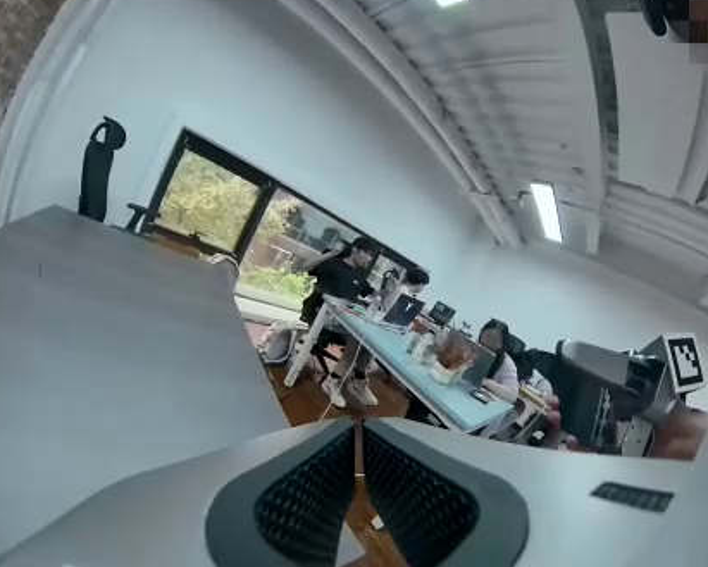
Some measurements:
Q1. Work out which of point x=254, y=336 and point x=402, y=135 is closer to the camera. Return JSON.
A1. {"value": "point x=254, y=336"}

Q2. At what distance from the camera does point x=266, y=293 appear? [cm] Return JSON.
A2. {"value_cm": 283}

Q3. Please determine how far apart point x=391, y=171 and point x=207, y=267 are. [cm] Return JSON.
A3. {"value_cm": 247}

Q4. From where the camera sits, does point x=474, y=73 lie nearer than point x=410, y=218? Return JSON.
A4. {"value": true}

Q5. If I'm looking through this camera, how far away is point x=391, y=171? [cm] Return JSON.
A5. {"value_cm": 290}

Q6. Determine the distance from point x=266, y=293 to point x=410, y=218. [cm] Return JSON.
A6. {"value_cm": 208}

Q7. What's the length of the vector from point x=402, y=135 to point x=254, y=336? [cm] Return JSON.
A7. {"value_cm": 269}

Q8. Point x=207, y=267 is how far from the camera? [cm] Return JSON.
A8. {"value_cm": 107}

